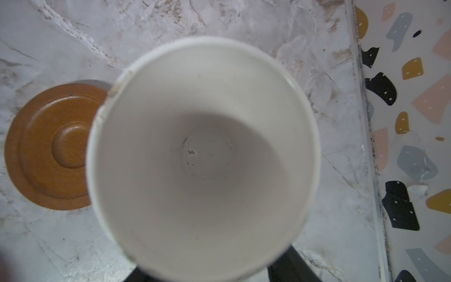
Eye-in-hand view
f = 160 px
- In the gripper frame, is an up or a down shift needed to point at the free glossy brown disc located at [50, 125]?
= up
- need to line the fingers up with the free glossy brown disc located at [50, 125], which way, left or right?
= left
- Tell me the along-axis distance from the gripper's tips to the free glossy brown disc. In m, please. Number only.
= 0.077
